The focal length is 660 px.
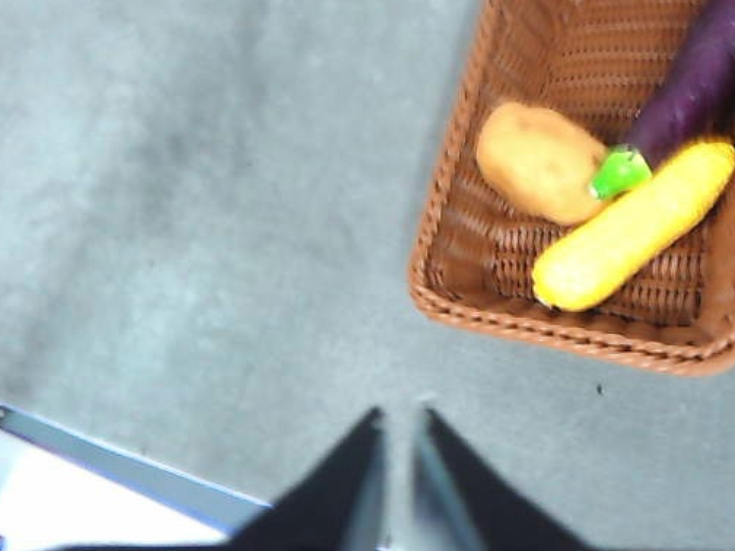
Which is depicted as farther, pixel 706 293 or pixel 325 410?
pixel 325 410

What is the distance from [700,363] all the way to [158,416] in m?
0.394

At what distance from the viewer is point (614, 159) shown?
35.2 cm

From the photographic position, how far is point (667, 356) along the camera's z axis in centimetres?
31.5

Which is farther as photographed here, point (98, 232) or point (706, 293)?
point (98, 232)

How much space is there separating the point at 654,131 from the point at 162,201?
41.1 cm

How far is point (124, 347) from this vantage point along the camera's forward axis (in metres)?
0.558

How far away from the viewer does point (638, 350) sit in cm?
32.2

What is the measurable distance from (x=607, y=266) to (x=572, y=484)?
12.9 cm

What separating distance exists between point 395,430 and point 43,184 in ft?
1.486

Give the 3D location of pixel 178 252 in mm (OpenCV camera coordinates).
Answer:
(-158, -19, 565)

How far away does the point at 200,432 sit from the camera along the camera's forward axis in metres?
0.501

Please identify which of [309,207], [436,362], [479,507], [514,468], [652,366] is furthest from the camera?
[309,207]

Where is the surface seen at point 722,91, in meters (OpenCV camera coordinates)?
(0.197, -0.103, 0.358)

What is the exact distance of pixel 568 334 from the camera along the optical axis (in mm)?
337

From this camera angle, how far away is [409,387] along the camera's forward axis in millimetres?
438

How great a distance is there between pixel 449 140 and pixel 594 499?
23.0 centimetres

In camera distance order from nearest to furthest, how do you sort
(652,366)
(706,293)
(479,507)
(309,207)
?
1. (479,507)
2. (652,366)
3. (706,293)
4. (309,207)

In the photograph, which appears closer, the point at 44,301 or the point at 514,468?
the point at 514,468

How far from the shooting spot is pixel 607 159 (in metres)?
0.356

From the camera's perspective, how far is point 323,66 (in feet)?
1.827

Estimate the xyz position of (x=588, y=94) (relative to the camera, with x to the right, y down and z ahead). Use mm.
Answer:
(147, -121, 432)

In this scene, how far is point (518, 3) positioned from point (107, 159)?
0.406 metres
